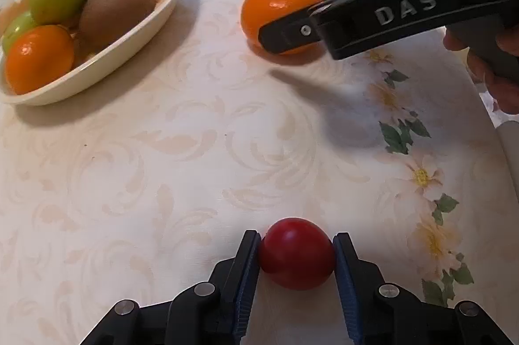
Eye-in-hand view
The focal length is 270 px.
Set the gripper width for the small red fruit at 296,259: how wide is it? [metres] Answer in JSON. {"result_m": 0.033}
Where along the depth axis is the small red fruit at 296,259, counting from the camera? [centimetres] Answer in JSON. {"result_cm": 10.3}
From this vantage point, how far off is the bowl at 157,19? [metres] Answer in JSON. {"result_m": 0.148}
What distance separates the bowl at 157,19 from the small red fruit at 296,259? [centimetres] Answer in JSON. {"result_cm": 17.5}
